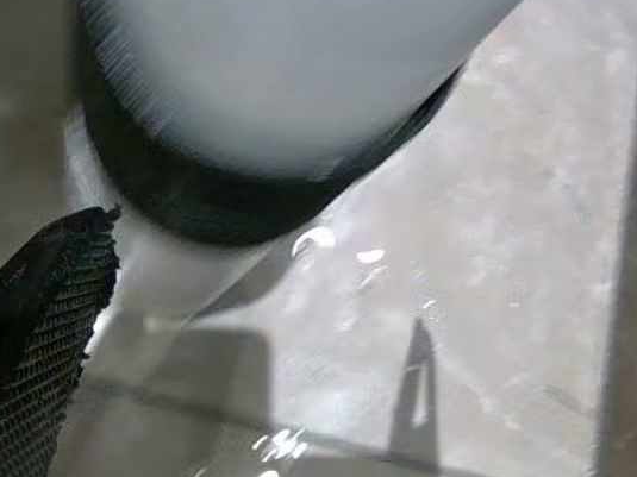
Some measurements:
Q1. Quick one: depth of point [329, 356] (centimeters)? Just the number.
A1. 28.7

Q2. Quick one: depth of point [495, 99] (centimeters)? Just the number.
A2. 33.5

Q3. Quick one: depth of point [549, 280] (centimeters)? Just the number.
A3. 32.0

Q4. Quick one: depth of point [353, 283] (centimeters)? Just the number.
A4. 29.7

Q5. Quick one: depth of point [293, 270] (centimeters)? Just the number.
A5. 29.1

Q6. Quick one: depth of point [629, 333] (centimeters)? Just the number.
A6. 30.8

